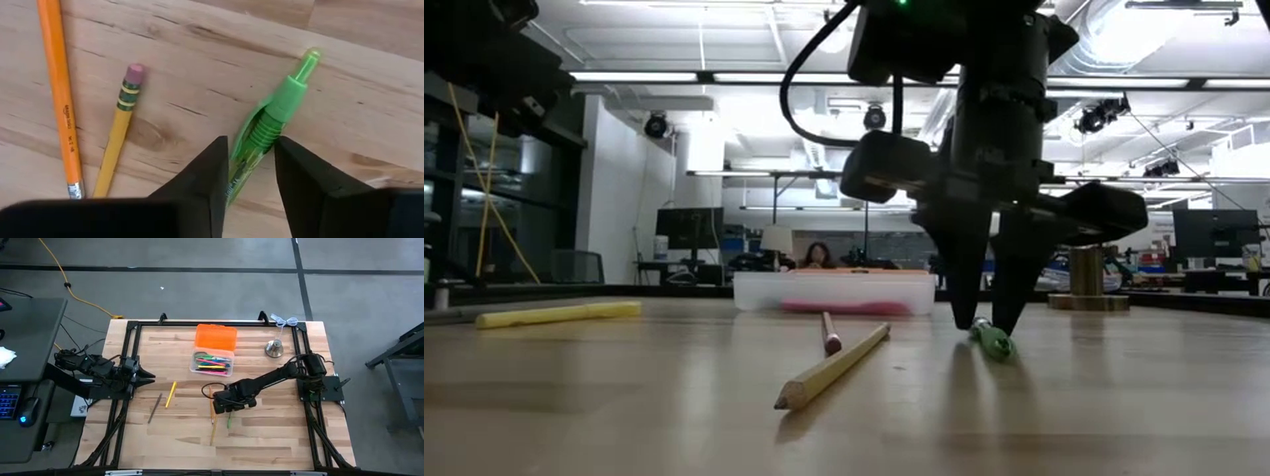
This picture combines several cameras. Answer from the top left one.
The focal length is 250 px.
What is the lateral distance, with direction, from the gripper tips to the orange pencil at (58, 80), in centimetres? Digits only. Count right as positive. -7
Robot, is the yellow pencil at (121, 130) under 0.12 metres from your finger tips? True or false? True.
